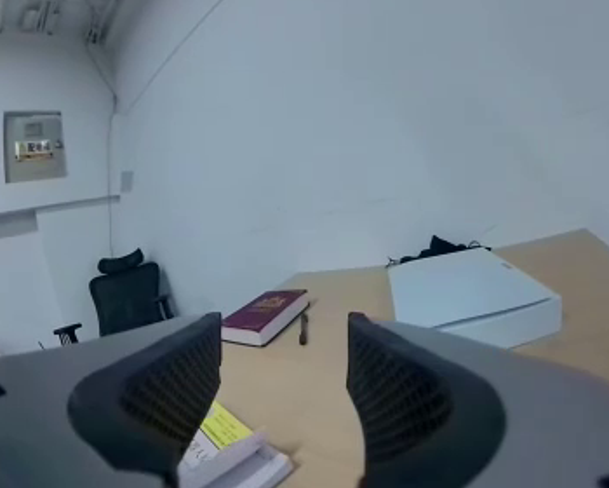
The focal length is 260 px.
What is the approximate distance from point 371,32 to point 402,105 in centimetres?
26.8

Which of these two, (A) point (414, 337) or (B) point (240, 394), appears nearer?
(A) point (414, 337)

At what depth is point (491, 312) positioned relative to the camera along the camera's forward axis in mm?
336

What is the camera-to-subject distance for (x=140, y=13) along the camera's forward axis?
3.975ft

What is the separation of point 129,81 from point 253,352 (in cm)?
205.2

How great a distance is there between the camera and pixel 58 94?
50.46 inches

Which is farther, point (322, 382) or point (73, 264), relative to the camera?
point (73, 264)

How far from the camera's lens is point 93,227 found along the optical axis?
1.579 meters

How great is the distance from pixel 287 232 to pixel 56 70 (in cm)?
222.2

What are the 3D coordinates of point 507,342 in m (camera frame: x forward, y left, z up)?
(0.338, -0.292, -0.155)

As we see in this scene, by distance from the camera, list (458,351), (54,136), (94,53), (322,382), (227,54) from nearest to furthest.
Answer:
1. (458,351)
2. (322,382)
3. (227,54)
4. (54,136)
5. (94,53)

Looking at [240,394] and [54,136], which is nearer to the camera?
[240,394]

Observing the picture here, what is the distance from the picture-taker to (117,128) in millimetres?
1645

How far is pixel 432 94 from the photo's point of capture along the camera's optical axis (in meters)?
0.643

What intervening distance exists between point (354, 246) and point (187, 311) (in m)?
1.327

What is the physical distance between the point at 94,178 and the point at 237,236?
134.3 cm

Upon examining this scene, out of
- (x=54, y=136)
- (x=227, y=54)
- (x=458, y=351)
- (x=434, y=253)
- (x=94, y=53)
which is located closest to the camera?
(x=458, y=351)

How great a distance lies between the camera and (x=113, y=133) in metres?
1.637

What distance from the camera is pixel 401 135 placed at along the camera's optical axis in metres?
0.730

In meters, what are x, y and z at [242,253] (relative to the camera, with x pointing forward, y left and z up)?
(1.244, 0.292, -0.051)

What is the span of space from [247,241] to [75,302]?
55.30 inches

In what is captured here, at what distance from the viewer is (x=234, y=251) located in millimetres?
1274

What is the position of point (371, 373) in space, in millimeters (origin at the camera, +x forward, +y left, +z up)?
(101, -26, -51)
